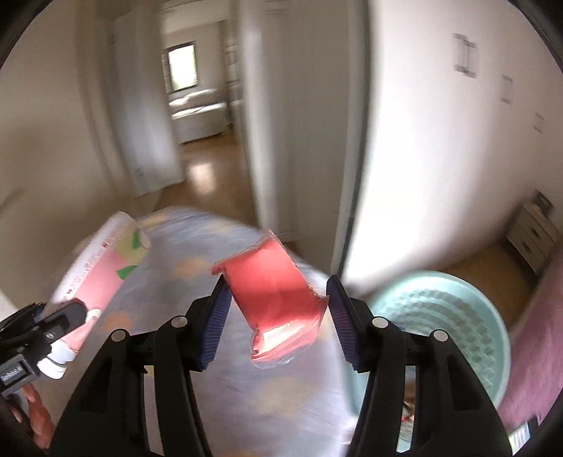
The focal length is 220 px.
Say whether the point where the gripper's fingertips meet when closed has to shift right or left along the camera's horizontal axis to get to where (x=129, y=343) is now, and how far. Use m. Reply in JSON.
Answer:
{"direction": "left", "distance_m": 0.059}

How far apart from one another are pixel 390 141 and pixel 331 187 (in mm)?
249

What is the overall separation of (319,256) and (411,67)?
0.75 meters

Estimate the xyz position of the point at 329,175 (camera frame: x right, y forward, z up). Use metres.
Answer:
(0.147, 0.638, 0.162)

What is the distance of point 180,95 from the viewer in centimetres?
397.8

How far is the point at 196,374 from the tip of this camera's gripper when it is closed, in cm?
16.2

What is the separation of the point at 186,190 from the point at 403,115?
7.265 feet

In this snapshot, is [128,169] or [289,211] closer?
[289,211]

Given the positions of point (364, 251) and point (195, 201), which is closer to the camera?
point (364, 251)

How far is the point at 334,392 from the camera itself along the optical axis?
0.17 metres

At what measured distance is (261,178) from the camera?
109.4 centimetres

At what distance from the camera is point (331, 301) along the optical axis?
109mm

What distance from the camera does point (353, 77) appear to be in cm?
35.9

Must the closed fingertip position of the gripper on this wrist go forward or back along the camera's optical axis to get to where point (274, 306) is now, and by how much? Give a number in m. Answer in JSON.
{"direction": "back", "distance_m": 0.030}

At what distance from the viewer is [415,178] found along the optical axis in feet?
1.71

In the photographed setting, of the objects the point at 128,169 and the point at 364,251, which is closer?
the point at 364,251

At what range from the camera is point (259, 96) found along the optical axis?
0.82 metres

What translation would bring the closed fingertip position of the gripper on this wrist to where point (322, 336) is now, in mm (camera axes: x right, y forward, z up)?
(45, 87, -84)

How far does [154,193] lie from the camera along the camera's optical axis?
216.4 centimetres

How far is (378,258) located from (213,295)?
2.413 feet

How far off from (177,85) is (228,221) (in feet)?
17.91

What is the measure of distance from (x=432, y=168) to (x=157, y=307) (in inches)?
28.85

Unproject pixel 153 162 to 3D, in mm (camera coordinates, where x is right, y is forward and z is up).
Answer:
(-1421, 2049, 741)

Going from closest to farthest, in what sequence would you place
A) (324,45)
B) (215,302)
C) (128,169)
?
(215,302)
(324,45)
(128,169)

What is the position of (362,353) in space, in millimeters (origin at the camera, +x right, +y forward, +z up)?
(30, 65, -45)

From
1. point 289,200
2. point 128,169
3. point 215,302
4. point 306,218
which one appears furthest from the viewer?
point 128,169

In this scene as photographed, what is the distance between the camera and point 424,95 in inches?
14.11
